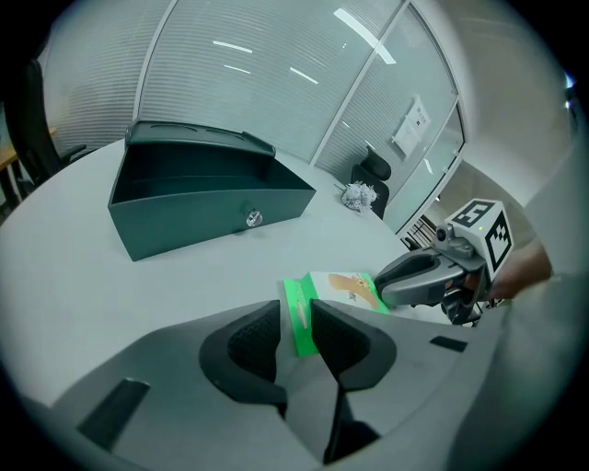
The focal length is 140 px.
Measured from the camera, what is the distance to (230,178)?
0.778ft

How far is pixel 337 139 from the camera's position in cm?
82.7

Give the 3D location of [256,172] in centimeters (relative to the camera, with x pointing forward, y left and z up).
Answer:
(27.3, 8.0, 13.1)

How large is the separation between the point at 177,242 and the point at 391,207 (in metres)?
2.019

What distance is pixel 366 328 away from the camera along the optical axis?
53 millimetres

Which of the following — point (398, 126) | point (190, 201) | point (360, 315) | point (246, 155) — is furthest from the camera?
point (398, 126)

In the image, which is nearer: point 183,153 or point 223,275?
point 223,275

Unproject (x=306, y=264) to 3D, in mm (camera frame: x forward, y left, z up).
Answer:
(174, -16, -38)

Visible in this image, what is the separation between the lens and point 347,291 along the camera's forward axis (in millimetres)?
137

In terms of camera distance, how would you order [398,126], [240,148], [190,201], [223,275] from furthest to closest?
[398,126] → [240,148] → [223,275] → [190,201]

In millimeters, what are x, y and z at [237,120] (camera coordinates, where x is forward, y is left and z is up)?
(606, 309, 625)

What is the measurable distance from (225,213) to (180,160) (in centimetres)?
13.1

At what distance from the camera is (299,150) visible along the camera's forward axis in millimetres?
819

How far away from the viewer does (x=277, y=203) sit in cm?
17.3

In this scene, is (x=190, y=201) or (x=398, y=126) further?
(x=398, y=126)

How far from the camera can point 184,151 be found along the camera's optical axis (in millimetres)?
145

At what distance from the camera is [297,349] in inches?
3.73

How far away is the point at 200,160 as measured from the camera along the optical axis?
173 millimetres

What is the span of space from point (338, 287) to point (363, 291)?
40 mm

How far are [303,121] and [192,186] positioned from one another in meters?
0.825

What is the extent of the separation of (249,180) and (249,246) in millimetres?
170

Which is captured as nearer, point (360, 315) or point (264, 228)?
point (360, 315)
